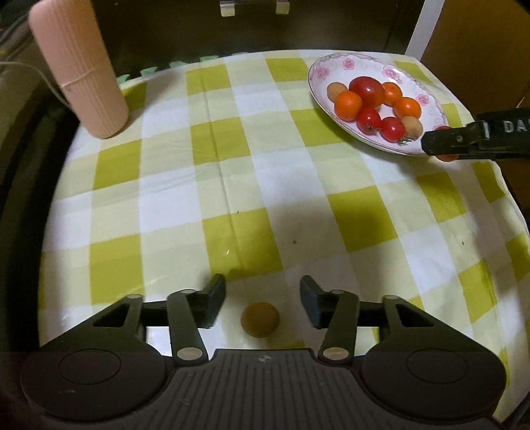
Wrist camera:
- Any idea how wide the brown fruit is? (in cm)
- 2.8 cm
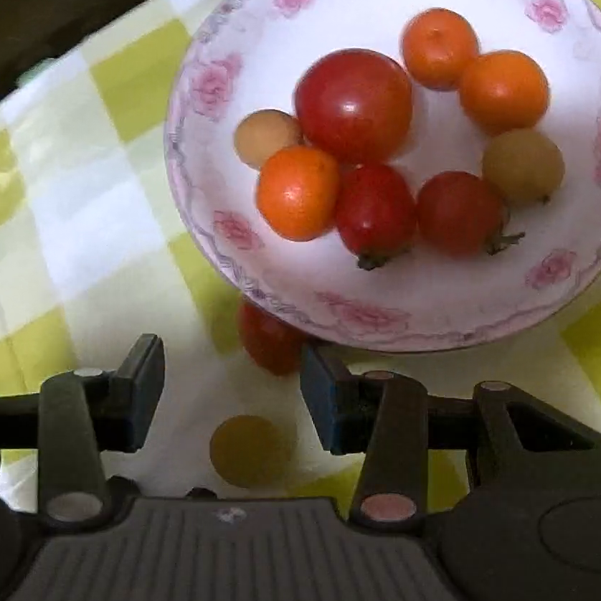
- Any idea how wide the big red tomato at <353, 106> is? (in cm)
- 4.2 cm
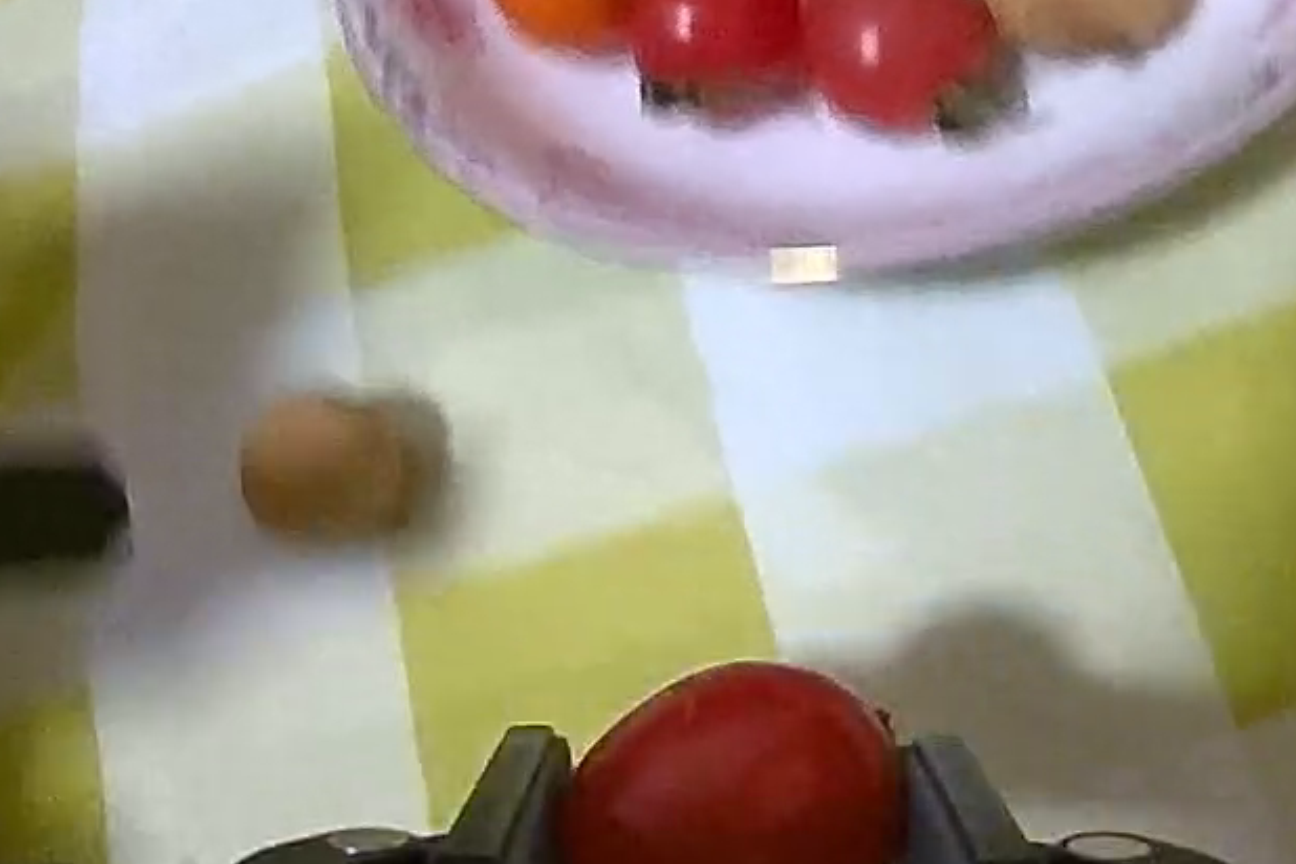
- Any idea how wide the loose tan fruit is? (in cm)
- 2.4 cm
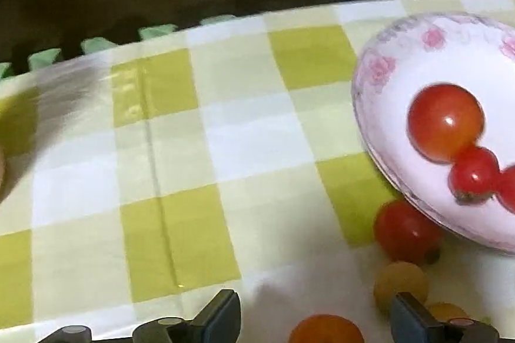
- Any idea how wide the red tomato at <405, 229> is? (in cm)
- 3.7 cm
